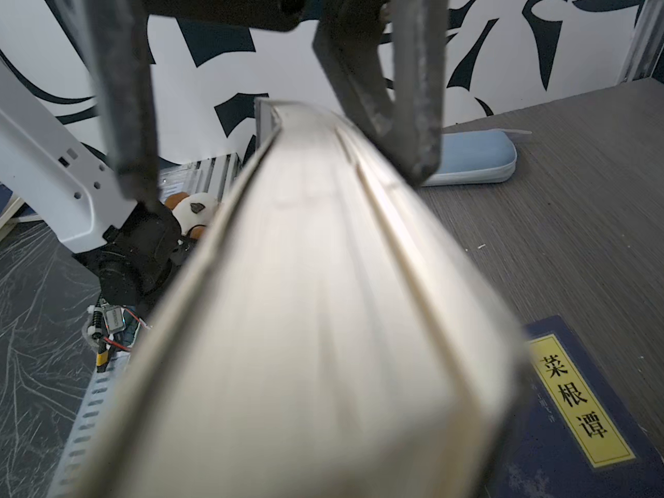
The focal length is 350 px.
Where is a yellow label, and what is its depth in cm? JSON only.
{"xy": [607, 450], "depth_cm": 24.8}
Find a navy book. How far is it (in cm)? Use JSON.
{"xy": [576, 463], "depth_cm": 24.6}
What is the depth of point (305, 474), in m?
0.063
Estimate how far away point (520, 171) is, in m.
0.482
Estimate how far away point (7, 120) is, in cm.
25.9
